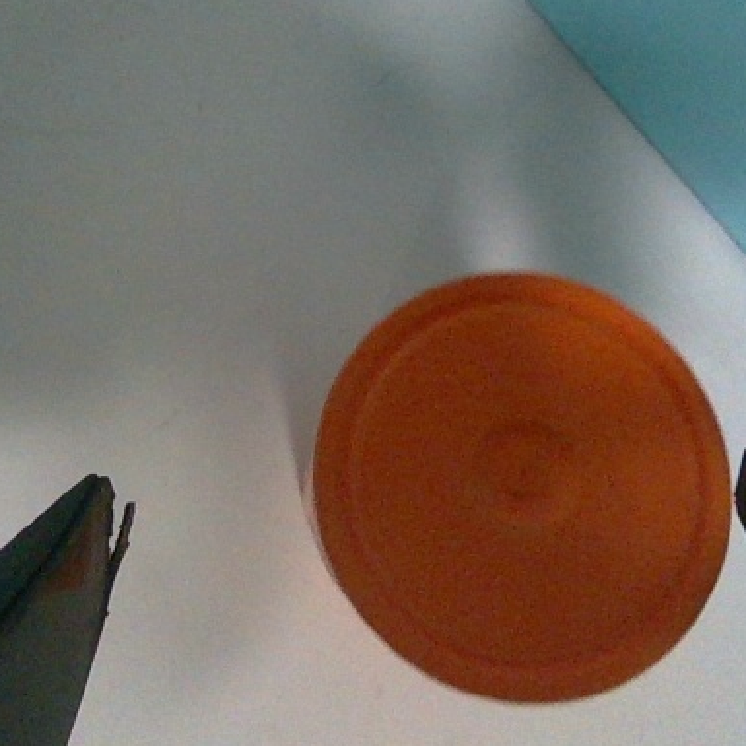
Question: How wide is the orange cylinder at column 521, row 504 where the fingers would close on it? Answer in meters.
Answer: 0.046

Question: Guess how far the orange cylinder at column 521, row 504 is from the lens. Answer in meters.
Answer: 0.084

